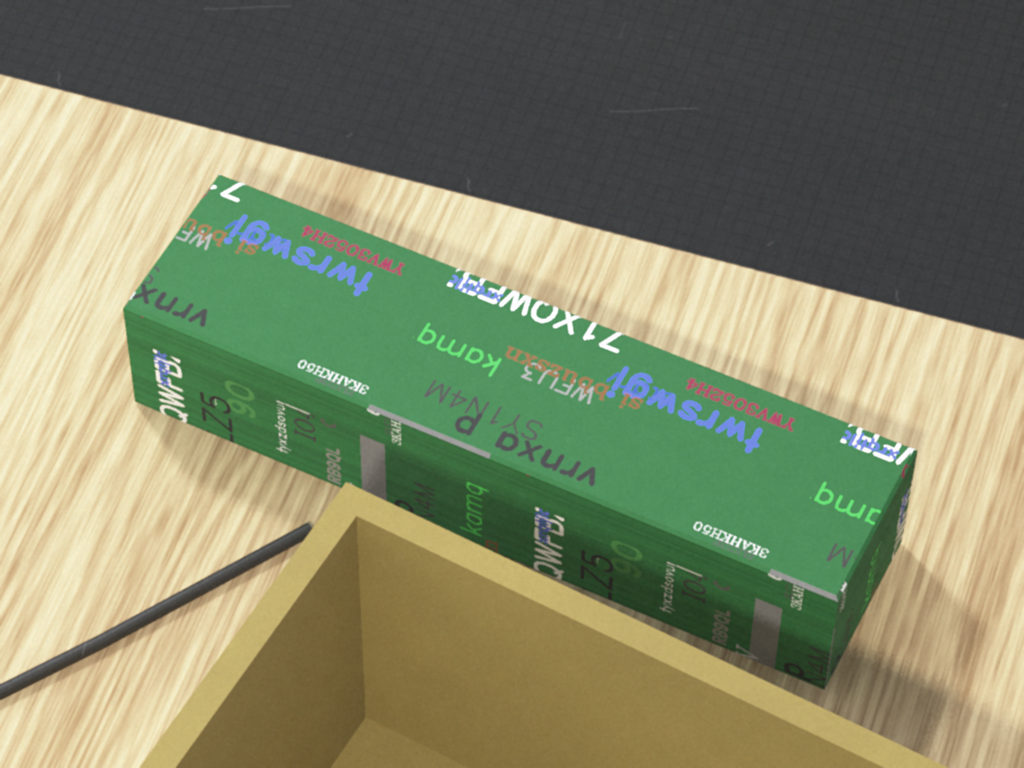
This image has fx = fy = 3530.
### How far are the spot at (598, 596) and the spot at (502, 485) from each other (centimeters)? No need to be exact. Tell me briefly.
approx 4 cm

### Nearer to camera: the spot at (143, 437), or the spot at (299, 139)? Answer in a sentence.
That's the spot at (143, 437).

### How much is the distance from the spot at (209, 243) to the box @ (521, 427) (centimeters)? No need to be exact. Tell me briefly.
Around 9 cm, point to point.

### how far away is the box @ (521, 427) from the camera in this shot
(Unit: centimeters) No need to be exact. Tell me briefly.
Somewhere near 79 cm.

